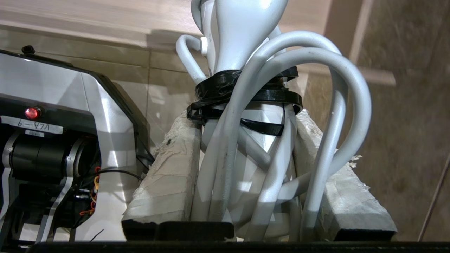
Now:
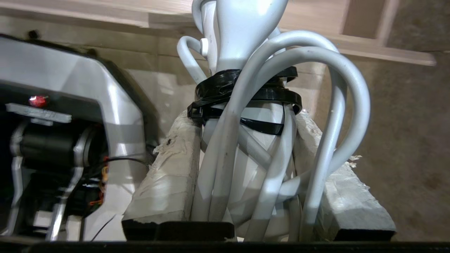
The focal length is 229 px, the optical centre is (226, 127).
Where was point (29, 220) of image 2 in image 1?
[15, 233]
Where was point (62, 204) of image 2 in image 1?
[51, 215]
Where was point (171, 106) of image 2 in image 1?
[161, 116]
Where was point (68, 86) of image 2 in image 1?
[61, 98]
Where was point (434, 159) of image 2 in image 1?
[401, 166]
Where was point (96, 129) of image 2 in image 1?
[87, 140]
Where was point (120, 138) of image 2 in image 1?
[112, 148]
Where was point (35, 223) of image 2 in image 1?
[21, 237]
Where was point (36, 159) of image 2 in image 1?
[26, 169]
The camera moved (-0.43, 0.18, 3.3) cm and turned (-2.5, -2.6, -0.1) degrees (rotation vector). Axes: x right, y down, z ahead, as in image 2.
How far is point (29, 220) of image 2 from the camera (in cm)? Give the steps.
Same point in image 1: (15, 233)
Lens distortion: small
With the camera's turn undone = (15, 233) rotated by (2.5, 2.6, 0.1) degrees = (37, 217)
Disparity in x = 37 - 29 = 8 px, too small to triangulate
Depth ≈ 66.8 cm
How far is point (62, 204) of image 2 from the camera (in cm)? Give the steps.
Same point in image 1: (51, 215)
Lens distortion: small
With the camera's turn undone = (51, 215) rotated by (2.5, 2.6, 0.1) degrees = (69, 201)
Disparity in x = 69 - 62 = 7 px, too small to triangulate
Depth ≈ 65.9 cm
